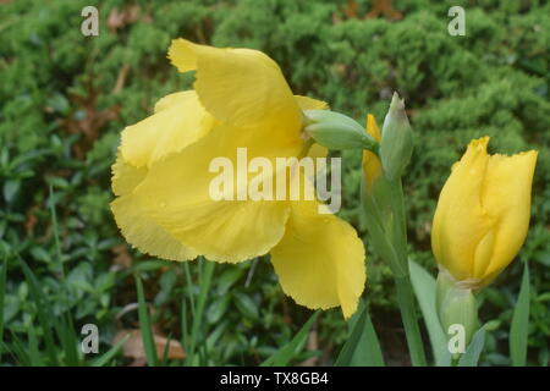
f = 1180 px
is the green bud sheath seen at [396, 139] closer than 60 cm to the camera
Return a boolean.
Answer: True
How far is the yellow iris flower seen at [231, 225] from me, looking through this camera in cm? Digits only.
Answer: 42.9
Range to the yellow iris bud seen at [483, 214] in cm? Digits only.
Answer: 46.8
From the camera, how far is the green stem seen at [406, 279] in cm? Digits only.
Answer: 46.7
